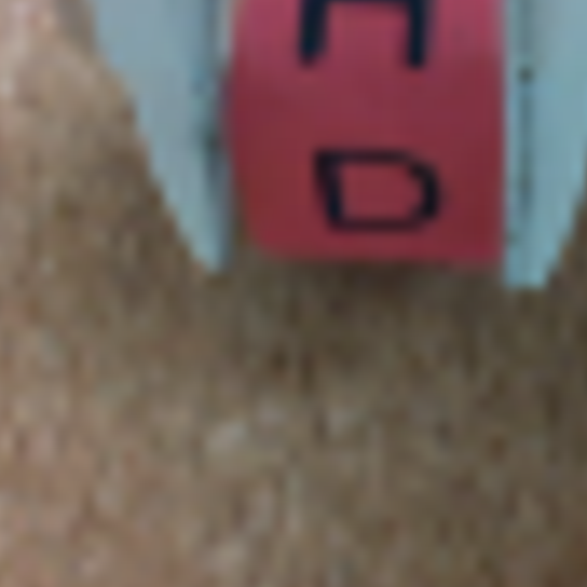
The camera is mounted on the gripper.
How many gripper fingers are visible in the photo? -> Two gripper fingers are visible.
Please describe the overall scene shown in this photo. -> Two pale blue-grey gripper fingers extend from the top of the view, with a reddish-pink object bearing dark, letter-like markings between them. Below them is a blurry, mottled brown surface. The image is soft and lacks fine detail.
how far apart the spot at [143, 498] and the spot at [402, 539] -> roughly 3.3 centimeters
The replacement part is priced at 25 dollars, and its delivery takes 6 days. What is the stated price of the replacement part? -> 25 dollars
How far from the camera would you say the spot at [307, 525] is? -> The camera is 18.3 centimeters from the spot at [307, 525].
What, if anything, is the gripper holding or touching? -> A reddish-pink block with dark markings
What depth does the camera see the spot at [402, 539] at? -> Estimated at 18.1 centimeters.
